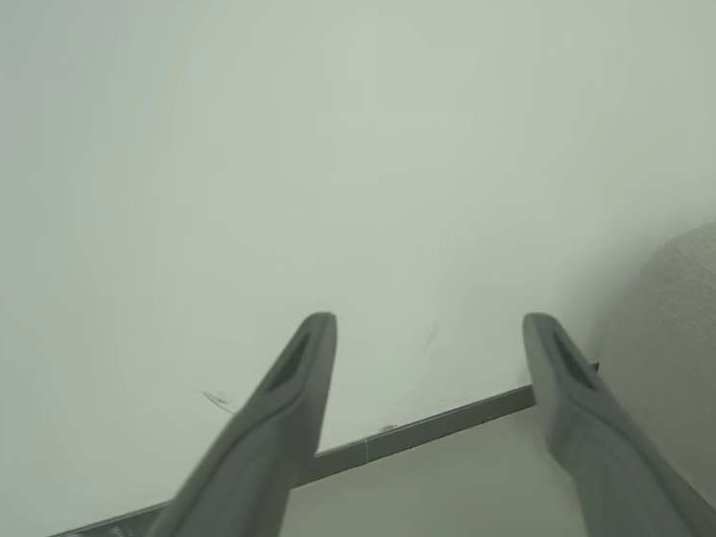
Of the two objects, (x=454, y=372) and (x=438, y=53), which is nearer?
(x=438, y=53)

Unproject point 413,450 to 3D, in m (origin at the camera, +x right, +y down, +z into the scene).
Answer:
(0.076, 0.250, 0.641)

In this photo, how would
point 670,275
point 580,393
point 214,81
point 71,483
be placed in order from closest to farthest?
1. point 580,393
2. point 214,81
3. point 670,275
4. point 71,483

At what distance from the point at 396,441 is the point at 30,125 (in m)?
0.514

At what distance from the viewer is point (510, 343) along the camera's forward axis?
2.010ft

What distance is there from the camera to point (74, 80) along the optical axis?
36.6 cm

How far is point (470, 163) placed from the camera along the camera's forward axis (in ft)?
1.555

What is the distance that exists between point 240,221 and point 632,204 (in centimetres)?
47.2

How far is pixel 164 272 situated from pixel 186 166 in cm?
10.0

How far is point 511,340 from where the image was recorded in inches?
24.05

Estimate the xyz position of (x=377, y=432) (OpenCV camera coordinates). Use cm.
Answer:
(2.6, 21.6, 62.0)

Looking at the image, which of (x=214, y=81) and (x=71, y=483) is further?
(x=71, y=483)

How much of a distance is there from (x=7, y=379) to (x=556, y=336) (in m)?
0.513

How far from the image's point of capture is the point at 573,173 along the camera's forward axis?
512 mm

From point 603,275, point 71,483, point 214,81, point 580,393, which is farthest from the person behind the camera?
point 603,275

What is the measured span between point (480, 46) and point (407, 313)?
0.291 m

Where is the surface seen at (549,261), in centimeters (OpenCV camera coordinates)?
(24.0, -0.7, 56.5)

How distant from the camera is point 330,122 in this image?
1.386ft

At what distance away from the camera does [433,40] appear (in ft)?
1.340

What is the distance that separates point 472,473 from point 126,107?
0.554 metres

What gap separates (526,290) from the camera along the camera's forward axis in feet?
1.896

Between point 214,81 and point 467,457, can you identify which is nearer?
point 214,81

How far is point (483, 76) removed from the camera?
43.4cm
